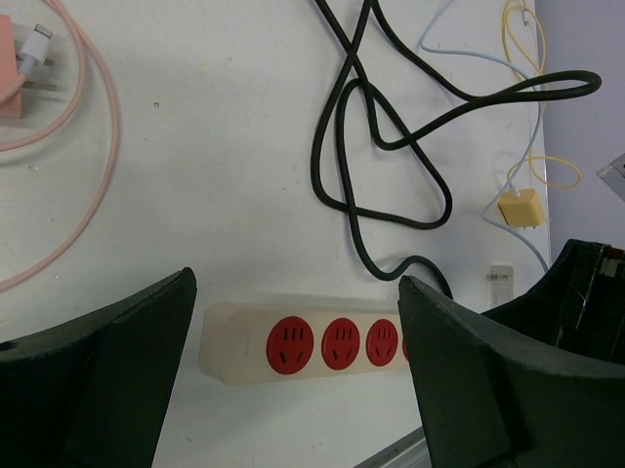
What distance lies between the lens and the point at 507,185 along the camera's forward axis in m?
0.51

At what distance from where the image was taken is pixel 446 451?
0.10 meters

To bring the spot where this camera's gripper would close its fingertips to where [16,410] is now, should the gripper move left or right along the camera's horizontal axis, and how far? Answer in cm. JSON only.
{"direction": "left", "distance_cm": 4.2}

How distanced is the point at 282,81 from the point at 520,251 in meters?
0.43

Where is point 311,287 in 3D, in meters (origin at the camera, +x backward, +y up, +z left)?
(-0.296, -0.039, 0.000)

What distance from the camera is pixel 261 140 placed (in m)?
0.27

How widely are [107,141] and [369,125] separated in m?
0.22

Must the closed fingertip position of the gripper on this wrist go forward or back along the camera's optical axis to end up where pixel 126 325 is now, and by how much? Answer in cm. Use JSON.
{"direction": "back", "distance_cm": 5.4}

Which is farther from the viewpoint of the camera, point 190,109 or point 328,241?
point 328,241

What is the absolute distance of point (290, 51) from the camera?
29.1 cm

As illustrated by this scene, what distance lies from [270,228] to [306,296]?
0.200 ft

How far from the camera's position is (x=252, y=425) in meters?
0.26

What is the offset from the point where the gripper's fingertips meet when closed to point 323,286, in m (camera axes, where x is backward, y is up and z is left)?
(-0.156, -0.022, -0.016)

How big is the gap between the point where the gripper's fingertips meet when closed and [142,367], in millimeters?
63

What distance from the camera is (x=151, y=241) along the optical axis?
22.3cm

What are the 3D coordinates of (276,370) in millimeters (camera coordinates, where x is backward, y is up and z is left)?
(-239, -84, 21)

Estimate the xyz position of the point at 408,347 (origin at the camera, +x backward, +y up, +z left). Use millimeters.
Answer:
(-135, -39, -35)

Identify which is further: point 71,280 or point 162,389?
point 71,280

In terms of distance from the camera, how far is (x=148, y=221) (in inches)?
8.74

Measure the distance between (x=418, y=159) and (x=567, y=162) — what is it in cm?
42.6

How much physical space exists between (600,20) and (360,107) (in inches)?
21.54

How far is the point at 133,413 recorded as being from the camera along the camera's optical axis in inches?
3.93

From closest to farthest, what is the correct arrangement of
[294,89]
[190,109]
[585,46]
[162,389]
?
[162,389], [190,109], [294,89], [585,46]

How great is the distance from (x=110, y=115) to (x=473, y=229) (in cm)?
39.6

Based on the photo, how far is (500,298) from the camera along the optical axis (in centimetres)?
47.4

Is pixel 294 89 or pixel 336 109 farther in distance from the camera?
pixel 336 109

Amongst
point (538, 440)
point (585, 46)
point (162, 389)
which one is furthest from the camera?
point (585, 46)
